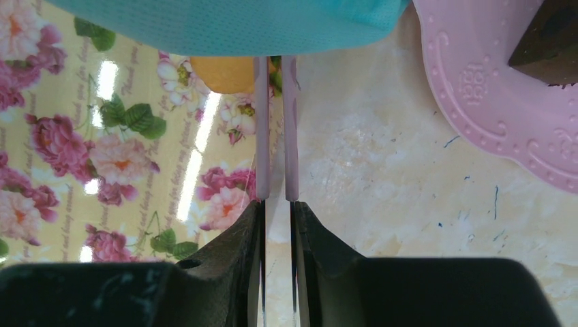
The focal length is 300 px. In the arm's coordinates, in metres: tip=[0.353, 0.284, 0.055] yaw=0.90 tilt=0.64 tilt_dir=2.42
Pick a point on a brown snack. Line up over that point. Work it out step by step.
Brown snack: at (544, 56)
Spot straight below the gripper: (280, 186)
Offset right in the picture ~ 0.132 m
Offset up in the picture ~ 0.074 m
Picture right, in the arm's axes = (cos(yaw), sin(yaw)) = (cos(0.90), sin(0.90)) = (0.622, 0.783)
Picture up, in the arm's axes = (-sin(yaw), cos(yaw)) = (-0.783, 0.622)
Move = offset right * picture right + offset up * picture up = 0.132 * (0.622, 0.783) + 0.074 * (-0.783, 0.622) = (0.024, 0.149) m
Target = tip + move = (0.353, 0.284) + (0.024, 0.149) = (0.377, 0.433) m
Distance to move = sqrt(0.024**2 + 0.149**2) = 0.151 m
Already lined up (within 0.02 m)? 0.151 >= 0.02, so no
